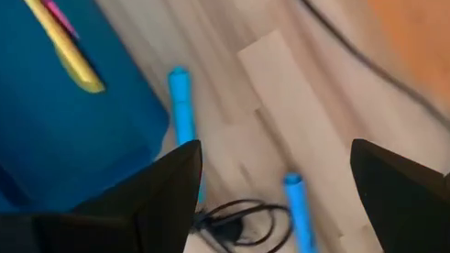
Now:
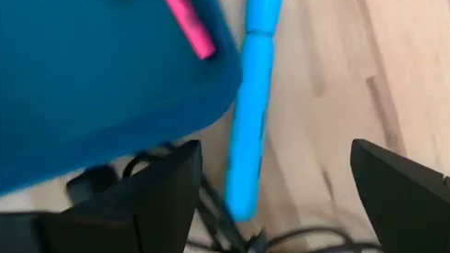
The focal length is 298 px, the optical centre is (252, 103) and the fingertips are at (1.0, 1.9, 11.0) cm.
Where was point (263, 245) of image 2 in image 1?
[205, 213]
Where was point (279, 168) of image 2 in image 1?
[213, 167]
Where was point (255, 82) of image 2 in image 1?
[184, 128]
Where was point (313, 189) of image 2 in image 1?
[236, 177]
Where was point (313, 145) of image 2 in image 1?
[231, 152]
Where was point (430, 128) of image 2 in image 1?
[301, 133]
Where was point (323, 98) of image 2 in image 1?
[231, 125]
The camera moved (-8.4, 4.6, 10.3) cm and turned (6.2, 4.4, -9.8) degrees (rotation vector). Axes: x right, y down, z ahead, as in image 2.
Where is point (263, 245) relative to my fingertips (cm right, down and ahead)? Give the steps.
In image 1: (205, 213)
Lens distortion: small
Corrected for the turn = (205, 213) rotated by (-6.2, -4.4, 9.8) degrees = (156, 241)
Disparity in x = 156 - 263 = -107 px
Pixels from centre = 156 - 252 = -96 px
Depth = (focal length * move right - pixels from centre * move ahead) / disparity = (298 * (-8.4) - (-96) * 10.3) / (-107) = (-2503.2 - (-988.8)) / (-107) = -1514.4 / (-107) = 14.2 cm
Right of the camera = (x - centre x) * depth / focal length = (263 - 252) * 14.2 / 298 = 0.5 cm
Down from the camera = (y - centre y) * depth / focal length = (245 - 103) * 14.2 / 298 = 6.8 cm
Offset = (right, down, depth) - fingertips = (0.5, 6.8, 14.2) - (1.0, 1.9, 11.0) = (-0.5, 4.9, 3.2) cm
Between the fingers? no
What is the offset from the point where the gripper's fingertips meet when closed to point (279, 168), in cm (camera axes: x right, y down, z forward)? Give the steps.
In image 1: (213, 167)
Lens distortion: small
Corrected for the turn = (213, 167) rotated by (-6.2, -4.4, 9.8) degrees = (174, 193)
Disparity in x = 174 - 279 = -105 px
Pixels from centre = 174 - 252 = -78 px
Depth = (focal length * move right - pixels from centre * move ahead) / disparity = (298 * (-8.4) - (-78) * 10.3) / (-105) = (-2503.2 - (-803.4)) / (-105) = -1699.8 / (-105) = 16.2 cm
Right of the camera = (x - centre x) * depth / focal length = (279 - 252) * 16.2 / 298 = 1.5 cm
Down from the camera = (y - centre y) * depth / focal length = (168 - 103) * 16.2 / 298 = 3.5 cm
Offset = (right, down, depth) - fingertips = (1.5, 3.5, 16.2) - (1.0, 1.9, 11.0) = (0.5, 1.6, 5.2) cm
Between the fingers? no
